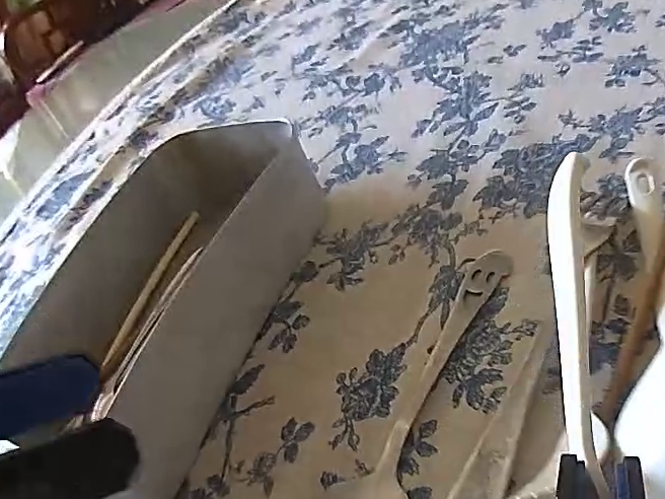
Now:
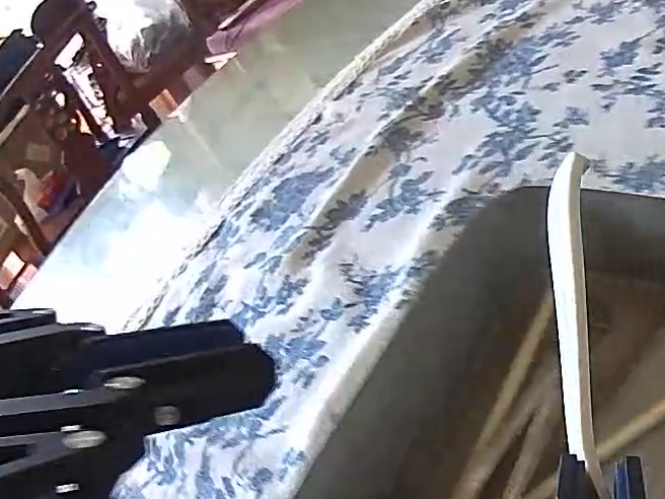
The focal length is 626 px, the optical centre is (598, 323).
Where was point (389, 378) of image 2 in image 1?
[83, 263]
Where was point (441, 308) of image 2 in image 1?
[121, 220]
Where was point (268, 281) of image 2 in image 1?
[40, 251]
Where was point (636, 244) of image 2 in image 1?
[249, 164]
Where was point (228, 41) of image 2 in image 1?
[44, 93]
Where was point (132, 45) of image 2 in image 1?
out of view
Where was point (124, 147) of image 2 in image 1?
out of view
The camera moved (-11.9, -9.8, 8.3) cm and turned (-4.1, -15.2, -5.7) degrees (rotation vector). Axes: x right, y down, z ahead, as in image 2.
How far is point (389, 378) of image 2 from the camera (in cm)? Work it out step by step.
Same point in image 1: (83, 263)
Lens distortion: too large to triangulate
Estimated depth ≈ 23.0 cm
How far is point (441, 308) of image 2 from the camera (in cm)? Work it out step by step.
Same point in image 1: (121, 220)
Lens distortion: too large to triangulate
Estimated depth ≈ 24.9 cm
